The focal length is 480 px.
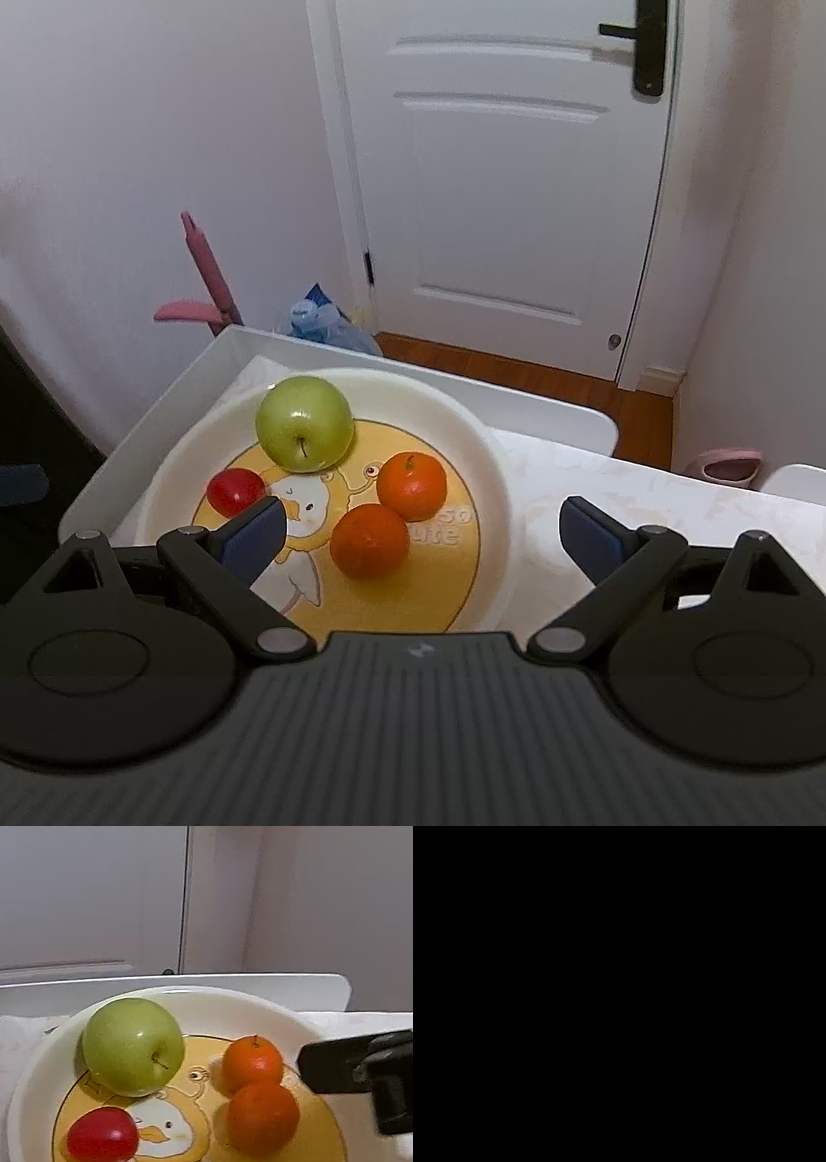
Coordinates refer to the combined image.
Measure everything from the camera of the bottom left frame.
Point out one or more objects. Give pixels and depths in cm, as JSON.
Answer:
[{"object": "green apple", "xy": [133, 1048], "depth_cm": 23.9}, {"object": "small red fruit", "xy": [103, 1137], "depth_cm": 21.5}, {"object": "white plate", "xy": [32, 1090], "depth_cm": 22.9}]

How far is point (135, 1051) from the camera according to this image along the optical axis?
0.24 meters

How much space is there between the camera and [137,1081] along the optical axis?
24.3 cm

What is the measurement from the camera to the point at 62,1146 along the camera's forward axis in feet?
0.75

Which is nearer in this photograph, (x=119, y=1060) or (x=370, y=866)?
(x=119, y=1060)

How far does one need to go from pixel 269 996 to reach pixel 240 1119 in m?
0.12

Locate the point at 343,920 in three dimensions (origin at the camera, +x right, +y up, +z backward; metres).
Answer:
(0.259, 0.141, -0.870)

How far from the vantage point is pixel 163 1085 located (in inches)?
10.09

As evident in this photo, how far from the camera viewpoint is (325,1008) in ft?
1.16

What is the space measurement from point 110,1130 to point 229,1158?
67mm

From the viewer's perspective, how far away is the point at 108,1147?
21.5 centimetres

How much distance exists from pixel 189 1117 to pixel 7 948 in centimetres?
109.0

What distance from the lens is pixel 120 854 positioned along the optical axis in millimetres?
1128

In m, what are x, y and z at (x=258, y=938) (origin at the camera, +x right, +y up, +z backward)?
(0.145, 0.151, -1.296)

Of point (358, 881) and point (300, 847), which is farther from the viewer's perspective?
point (300, 847)

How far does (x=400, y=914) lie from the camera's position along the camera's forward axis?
0.70 meters

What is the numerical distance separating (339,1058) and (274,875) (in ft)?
3.44

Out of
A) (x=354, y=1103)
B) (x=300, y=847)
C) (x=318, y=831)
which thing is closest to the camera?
(x=354, y=1103)
